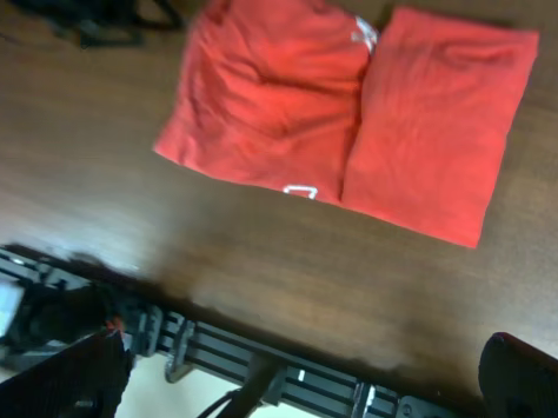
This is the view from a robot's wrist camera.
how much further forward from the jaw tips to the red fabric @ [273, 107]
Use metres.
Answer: 0.388 metres or so.
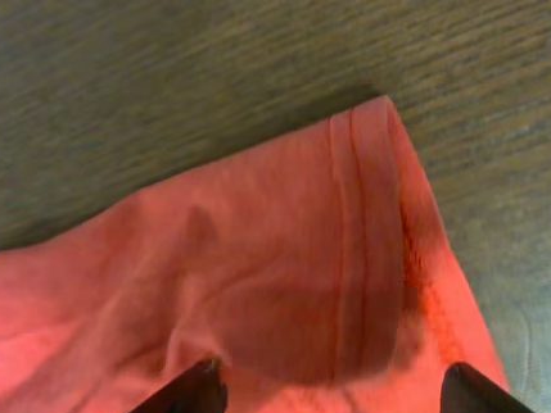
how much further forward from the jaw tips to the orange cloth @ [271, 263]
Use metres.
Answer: 0.026 metres or so.
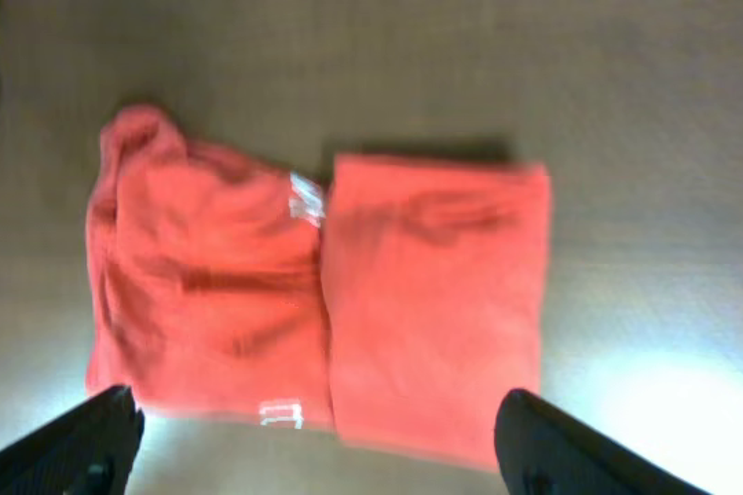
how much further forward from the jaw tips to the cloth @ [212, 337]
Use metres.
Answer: 0.250 metres or so.
